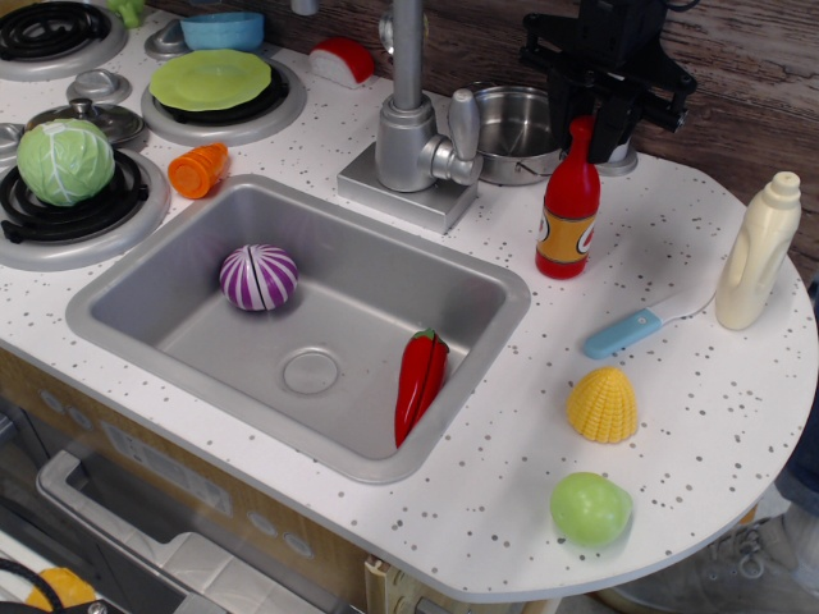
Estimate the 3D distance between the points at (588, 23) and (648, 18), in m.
0.031
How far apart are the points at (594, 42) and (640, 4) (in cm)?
3.0
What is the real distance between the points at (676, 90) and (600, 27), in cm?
4.9
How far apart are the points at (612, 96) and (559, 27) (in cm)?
4.9
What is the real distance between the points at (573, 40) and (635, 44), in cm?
3.3
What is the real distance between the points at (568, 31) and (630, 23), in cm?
4.8
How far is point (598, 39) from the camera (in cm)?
39.5
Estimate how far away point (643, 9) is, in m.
0.382
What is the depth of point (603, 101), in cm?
41.6
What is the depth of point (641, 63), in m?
0.403
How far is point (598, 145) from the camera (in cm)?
44.0
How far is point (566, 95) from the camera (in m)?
0.430
